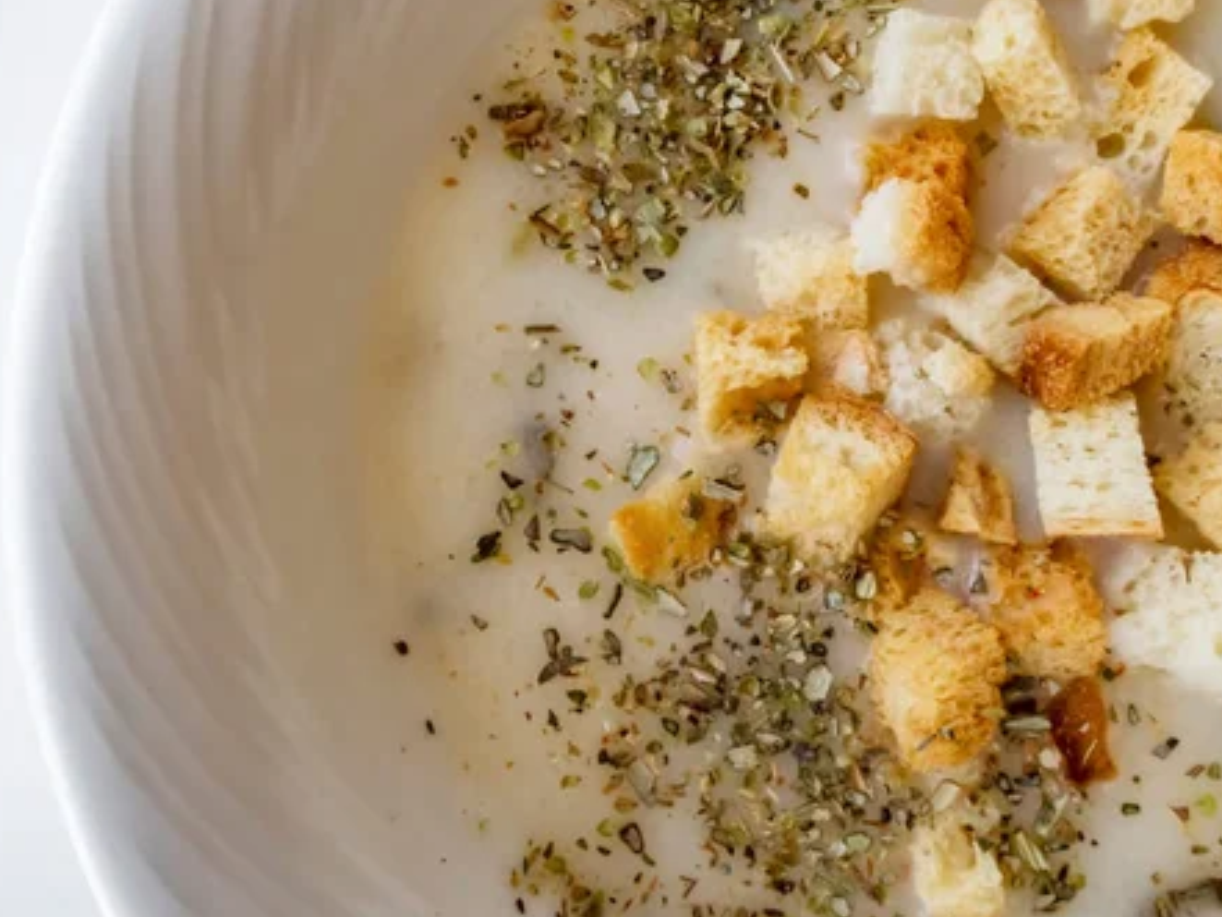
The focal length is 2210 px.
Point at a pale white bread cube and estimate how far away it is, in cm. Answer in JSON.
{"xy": [1215, 331], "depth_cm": 19.0}
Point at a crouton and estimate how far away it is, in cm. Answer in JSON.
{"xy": [937, 680], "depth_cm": 18.5}
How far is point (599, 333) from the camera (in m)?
0.194
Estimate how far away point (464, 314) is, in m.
0.194
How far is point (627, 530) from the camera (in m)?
0.189
